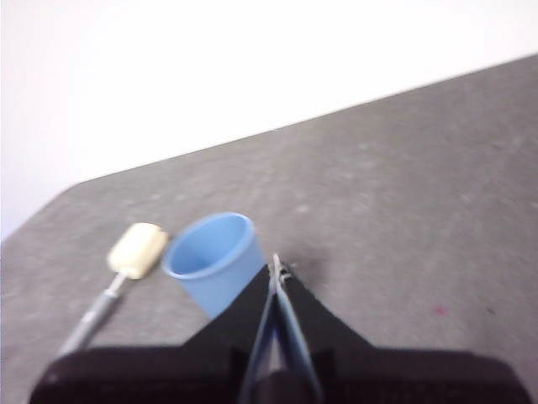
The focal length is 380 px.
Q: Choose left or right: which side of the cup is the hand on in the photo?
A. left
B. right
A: B. right
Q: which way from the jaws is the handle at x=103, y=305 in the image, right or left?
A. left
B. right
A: A. left
